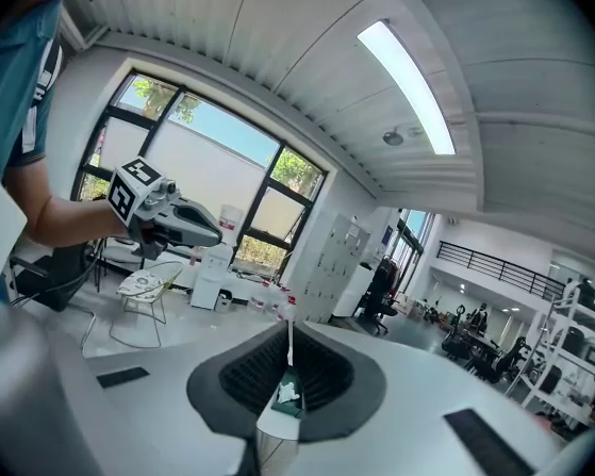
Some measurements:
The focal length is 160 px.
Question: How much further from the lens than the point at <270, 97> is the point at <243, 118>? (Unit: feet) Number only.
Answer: 1.2

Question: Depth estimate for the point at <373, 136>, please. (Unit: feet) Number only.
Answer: 8.1

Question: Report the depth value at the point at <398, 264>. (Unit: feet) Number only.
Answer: 22.6

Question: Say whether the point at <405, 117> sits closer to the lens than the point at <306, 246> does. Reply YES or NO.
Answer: YES

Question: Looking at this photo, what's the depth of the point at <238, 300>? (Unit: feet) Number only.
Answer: 10.1

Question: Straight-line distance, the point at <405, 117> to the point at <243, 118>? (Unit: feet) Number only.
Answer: 9.3

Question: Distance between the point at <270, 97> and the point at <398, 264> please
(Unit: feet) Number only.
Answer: 25.7

